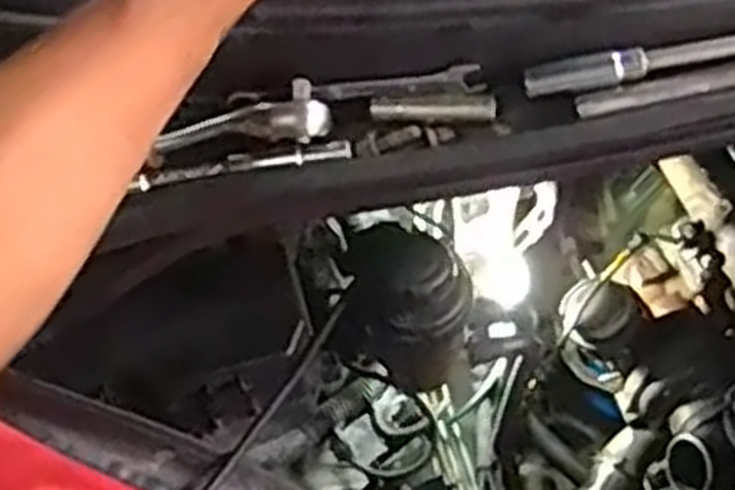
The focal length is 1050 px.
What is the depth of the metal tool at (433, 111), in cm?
55.3
